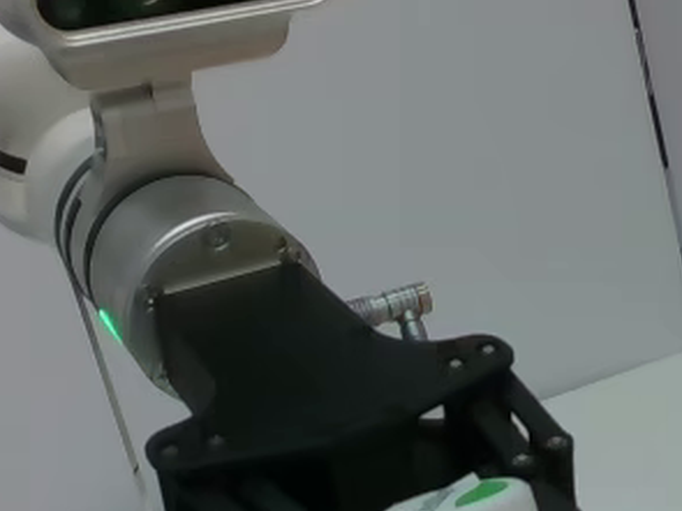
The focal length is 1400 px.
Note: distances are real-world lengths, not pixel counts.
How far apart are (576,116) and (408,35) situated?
0.431 ft

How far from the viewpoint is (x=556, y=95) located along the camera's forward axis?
3.137ft

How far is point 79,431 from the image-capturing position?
2.956ft

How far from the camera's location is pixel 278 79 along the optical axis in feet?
2.985

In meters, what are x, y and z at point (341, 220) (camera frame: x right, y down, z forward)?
(0.000, -0.023, 0.929)

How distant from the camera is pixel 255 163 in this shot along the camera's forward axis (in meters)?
0.911

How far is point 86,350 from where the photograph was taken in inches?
35.38

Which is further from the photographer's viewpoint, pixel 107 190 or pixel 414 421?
pixel 107 190

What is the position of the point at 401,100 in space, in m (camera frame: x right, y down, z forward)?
(0.040, -0.102, 0.930)

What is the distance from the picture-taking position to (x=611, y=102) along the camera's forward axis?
96.7 cm

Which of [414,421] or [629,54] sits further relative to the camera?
[629,54]

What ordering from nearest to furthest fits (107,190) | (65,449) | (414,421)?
(414,421) → (107,190) → (65,449)

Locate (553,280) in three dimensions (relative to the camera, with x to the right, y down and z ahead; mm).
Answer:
(148, 17, 970)

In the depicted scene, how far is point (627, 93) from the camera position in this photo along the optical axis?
0.969 meters

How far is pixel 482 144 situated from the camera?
3.107ft

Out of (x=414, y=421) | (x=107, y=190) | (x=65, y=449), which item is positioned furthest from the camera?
(x=65, y=449)

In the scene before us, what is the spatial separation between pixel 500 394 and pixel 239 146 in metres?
0.569

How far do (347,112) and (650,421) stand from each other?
0.917ft

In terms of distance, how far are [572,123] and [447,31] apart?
4.27 inches

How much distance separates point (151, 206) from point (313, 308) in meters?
0.065

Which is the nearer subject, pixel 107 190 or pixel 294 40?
pixel 107 190

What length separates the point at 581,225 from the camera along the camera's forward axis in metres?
0.971

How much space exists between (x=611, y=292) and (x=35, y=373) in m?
0.393
